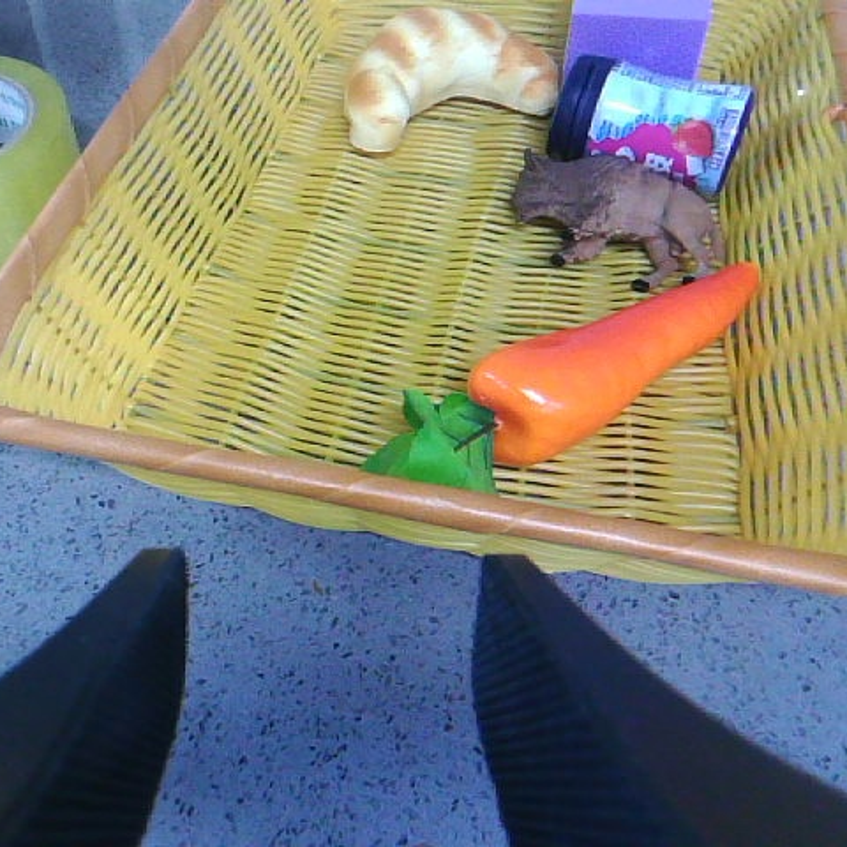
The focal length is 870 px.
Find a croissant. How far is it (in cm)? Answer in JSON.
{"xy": [431, 53], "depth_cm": 42.0}
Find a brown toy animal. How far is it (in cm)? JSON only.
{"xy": [607, 198], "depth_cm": 36.2}
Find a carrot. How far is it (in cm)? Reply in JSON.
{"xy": [553, 387], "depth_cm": 28.7}
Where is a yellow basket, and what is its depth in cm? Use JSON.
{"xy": [216, 316], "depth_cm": 35.5}
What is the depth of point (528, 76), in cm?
42.9
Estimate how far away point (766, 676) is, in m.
0.272
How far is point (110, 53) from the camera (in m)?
0.495
